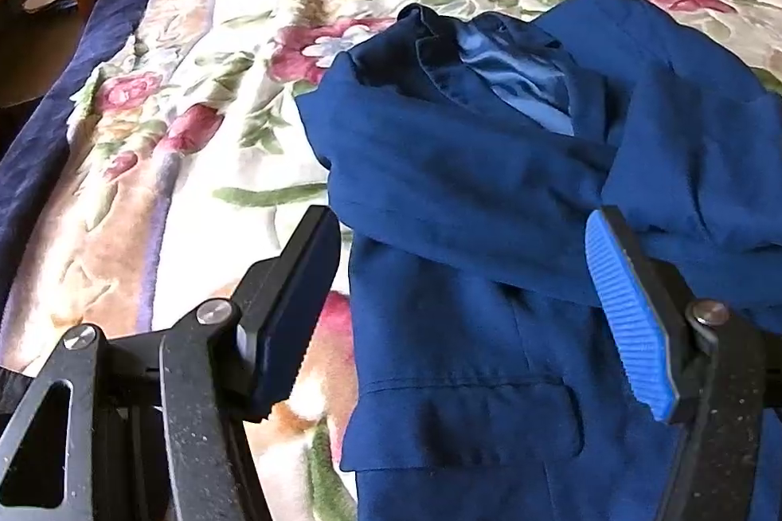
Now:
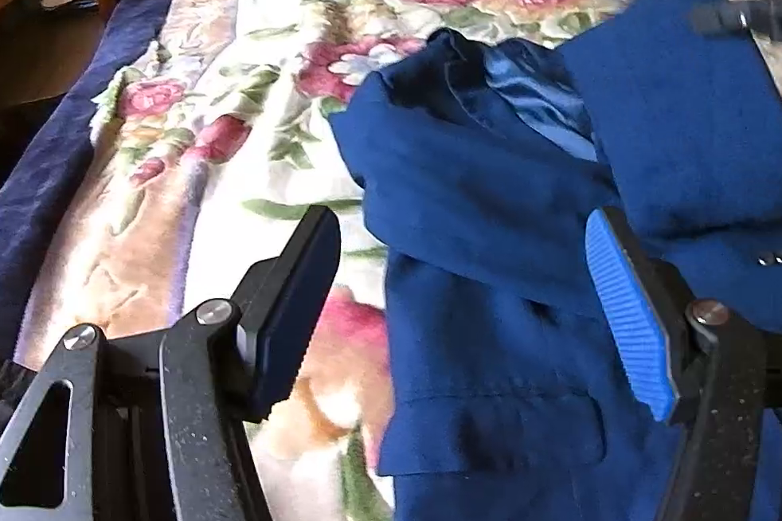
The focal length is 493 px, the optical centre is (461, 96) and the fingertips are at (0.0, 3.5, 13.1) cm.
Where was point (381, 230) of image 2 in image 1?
[346, 213]
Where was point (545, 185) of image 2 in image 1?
[519, 161]
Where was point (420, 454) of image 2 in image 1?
[383, 448]
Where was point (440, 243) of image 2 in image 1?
[408, 225]
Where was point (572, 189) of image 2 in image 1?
[547, 165]
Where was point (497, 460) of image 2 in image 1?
[463, 454]
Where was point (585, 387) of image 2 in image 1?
[559, 376]
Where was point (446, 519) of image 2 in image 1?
[411, 516]
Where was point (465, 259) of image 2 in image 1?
[433, 241]
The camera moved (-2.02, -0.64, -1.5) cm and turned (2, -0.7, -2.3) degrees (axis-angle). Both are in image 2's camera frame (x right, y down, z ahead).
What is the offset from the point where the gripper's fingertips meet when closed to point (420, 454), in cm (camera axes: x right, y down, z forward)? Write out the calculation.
In image 1: (383, 448)
Lens distortion: too large to triangulate
Depth ≈ 19.1 cm
Right of the camera ≈ -2.0 cm
Down from the camera ≈ 17.2 cm
Offset = (right, down, depth) − fingertips = (-2.0, 17.2, 19.1) − (0.0, 3.5, 13.1) = (-2.0, 13.7, 6.0) cm
Would closing now pinch that exact spot? no
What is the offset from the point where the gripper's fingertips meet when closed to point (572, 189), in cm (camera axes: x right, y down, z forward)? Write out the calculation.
In image 1: (547, 165)
Lens distortion: too large to triangulate
Depth ≈ 34.1 cm
Right of the camera ≈ 7.9 cm
Down from the camera ≈ 6.6 cm
Offset = (right, down, depth) − fingertips = (7.9, 6.6, 34.1) − (0.0, 3.5, 13.1) = (7.9, 3.1, 21.0) cm
Would closing now pinch that exact spot? no
